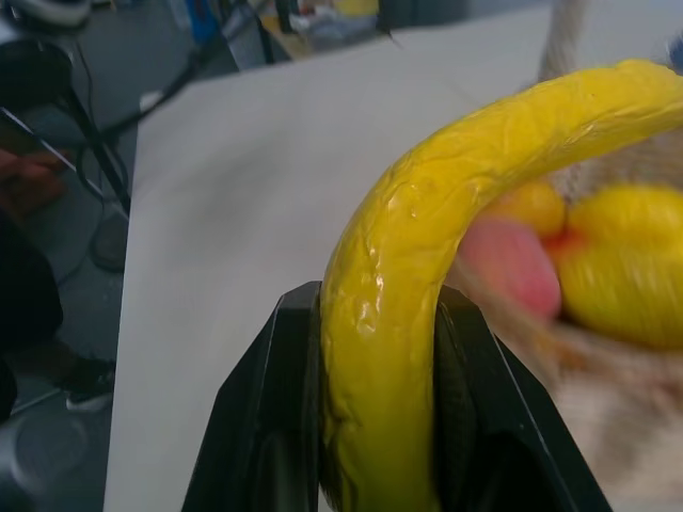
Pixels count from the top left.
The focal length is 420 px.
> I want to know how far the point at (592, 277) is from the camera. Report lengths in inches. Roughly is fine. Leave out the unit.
9
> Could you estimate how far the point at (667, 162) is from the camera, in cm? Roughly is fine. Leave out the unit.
26
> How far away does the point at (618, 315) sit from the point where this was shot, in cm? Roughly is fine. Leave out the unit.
21
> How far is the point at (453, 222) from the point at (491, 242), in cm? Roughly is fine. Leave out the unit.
16
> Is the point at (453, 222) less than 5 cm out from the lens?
no
